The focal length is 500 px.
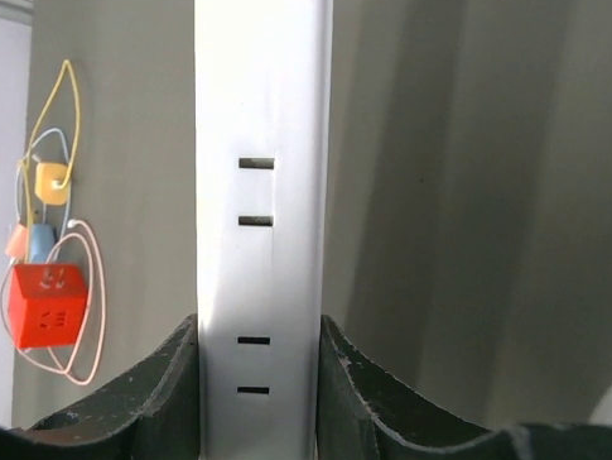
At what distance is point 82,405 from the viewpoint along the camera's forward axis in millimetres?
78

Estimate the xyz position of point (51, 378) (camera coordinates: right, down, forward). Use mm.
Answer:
(-301, 175, 554)

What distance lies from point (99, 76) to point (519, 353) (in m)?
0.438

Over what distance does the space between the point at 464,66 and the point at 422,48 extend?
21mm

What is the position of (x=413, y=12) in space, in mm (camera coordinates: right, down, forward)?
(39, -79, 187)

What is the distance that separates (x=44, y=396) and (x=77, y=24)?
1.420ft

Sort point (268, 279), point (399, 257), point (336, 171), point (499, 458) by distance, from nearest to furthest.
1. point (499, 458)
2. point (268, 279)
3. point (399, 257)
4. point (336, 171)

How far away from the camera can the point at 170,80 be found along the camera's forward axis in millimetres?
338

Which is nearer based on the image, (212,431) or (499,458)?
(499,458)

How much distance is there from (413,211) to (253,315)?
8.9 centimetres

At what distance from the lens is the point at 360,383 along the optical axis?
9.5cm

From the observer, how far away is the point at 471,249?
16.4 centimetres

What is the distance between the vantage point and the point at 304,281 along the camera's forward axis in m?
0.113

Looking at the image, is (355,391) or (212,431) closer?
(355,391)

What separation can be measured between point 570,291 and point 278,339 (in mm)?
85

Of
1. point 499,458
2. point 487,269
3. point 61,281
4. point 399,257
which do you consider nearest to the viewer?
point 499,458

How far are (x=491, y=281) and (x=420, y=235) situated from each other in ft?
0.101

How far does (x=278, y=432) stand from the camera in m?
0.119

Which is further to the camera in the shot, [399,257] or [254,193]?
[399,257]

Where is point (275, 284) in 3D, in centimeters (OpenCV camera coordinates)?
(-0.7, 1.3, 11.2)

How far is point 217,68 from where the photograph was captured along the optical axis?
104mm

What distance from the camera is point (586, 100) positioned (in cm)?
14.1

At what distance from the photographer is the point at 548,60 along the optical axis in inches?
5.88
